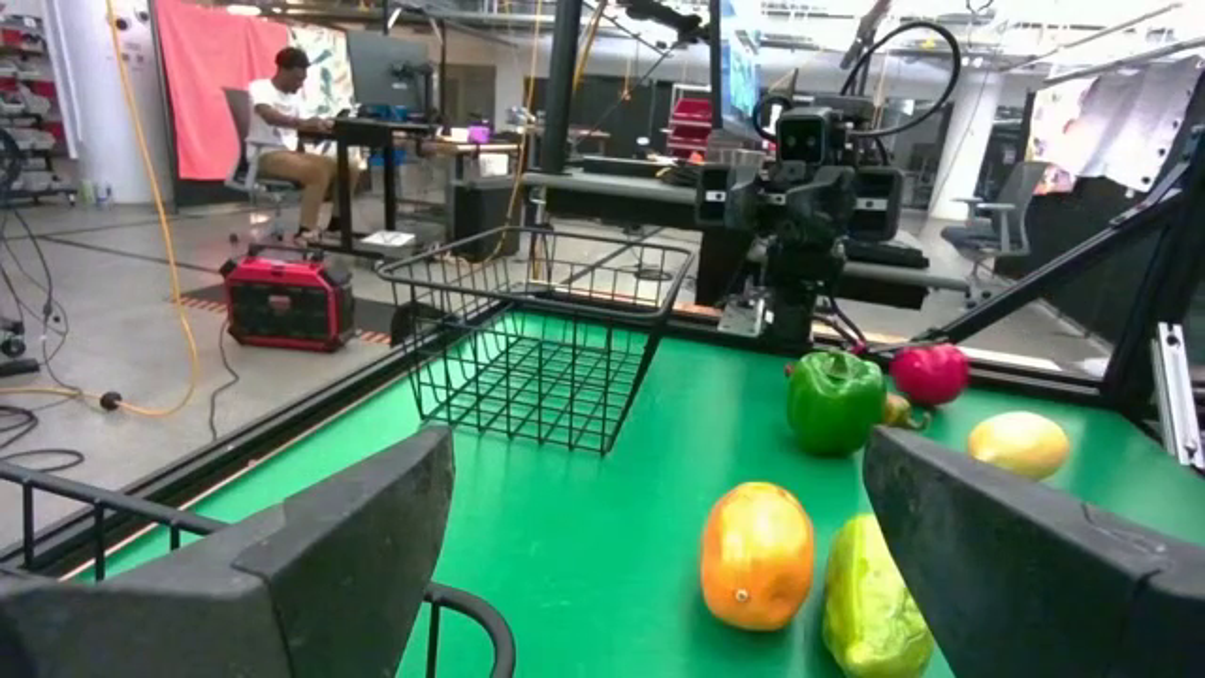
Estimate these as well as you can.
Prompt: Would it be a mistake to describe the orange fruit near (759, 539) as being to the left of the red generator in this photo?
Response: Yes

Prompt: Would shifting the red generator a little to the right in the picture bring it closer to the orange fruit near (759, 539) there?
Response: Yes

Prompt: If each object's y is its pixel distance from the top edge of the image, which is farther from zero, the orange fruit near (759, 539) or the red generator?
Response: The orange fruit

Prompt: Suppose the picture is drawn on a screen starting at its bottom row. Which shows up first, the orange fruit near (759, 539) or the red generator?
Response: The orange fruit

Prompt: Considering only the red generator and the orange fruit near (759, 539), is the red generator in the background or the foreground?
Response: The background

